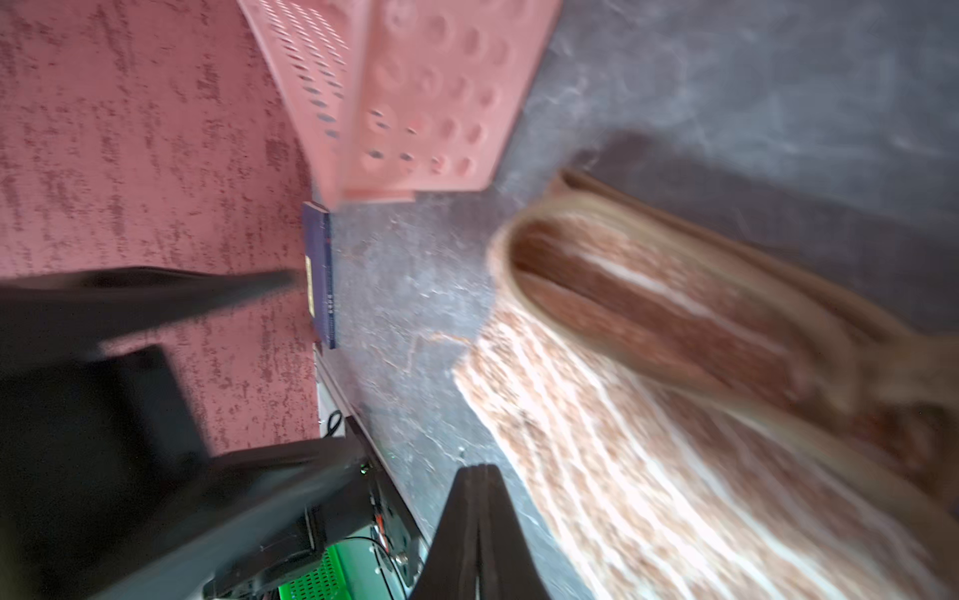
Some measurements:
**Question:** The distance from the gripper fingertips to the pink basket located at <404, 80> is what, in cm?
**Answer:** ~13.0 cm.

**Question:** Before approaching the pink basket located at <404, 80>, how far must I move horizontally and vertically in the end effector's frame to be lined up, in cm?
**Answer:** Left 2.6 cm, up 9.9 cm.

